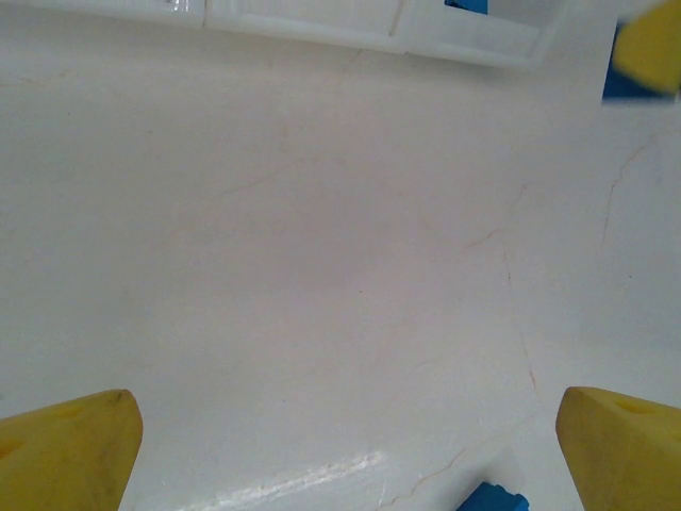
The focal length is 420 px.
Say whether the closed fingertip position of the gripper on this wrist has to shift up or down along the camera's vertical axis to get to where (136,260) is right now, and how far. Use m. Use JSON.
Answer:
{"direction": "up", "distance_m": 0.032}

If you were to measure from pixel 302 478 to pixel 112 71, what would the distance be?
22.5cm

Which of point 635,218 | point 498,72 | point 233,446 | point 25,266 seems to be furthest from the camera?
point 635,218

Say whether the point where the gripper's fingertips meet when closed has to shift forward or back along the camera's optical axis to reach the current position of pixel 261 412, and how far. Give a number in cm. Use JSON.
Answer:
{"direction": "forward", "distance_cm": 11.8}

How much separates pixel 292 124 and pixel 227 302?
0.355ft

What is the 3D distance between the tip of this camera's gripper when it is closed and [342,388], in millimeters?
146

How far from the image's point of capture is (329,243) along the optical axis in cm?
24.2

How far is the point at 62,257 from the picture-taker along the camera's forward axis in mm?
182

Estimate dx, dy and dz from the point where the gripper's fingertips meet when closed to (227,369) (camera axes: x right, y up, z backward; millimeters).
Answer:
(-58, -22, -114)

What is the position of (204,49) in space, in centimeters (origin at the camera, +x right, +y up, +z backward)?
(-7.3, 11.0, -22.3)

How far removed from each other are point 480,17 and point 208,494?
30.8 centimetres

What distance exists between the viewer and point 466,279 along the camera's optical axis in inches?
11.28

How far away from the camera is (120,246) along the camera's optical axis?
193 mm

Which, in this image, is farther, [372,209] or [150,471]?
[372,209]

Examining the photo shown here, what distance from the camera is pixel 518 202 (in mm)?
321

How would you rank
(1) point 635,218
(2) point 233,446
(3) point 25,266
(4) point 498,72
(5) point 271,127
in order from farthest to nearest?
(1) point 635,218
(4) point 498,72
(5) point 271,127
(2) point 233,446
(3) point 25,266

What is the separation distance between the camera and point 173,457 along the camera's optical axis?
191 mm

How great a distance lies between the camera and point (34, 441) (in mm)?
69

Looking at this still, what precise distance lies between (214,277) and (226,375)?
0.05 meters

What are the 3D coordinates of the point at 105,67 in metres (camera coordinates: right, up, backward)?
(-0.113, 0.090, -0.200)

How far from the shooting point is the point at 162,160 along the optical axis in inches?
8.11

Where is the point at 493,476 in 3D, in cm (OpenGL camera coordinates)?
(10.1, -14.7, -27.5)

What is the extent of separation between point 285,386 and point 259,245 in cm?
7.6

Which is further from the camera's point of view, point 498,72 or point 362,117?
point 498,72

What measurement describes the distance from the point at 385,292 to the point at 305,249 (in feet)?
0.19

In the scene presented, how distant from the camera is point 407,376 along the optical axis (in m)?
0.25
